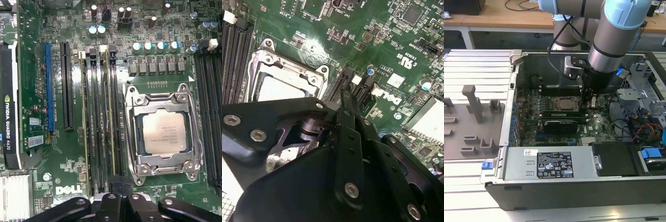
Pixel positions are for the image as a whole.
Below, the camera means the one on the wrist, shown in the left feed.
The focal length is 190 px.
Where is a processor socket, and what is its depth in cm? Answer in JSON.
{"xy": [162, 131], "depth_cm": 19.1}
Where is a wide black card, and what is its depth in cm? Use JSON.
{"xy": [9, 113], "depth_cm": 12.5}
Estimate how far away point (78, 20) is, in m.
0.205
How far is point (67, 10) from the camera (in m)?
0.206
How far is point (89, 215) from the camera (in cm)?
9.6
